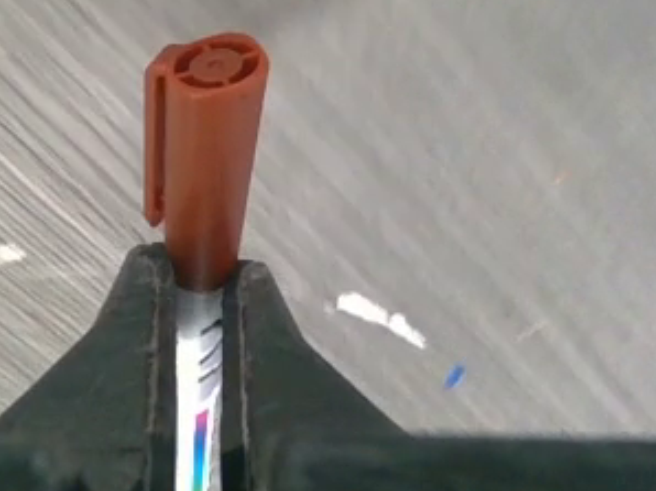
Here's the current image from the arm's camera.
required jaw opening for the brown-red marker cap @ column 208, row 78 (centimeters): 1.4
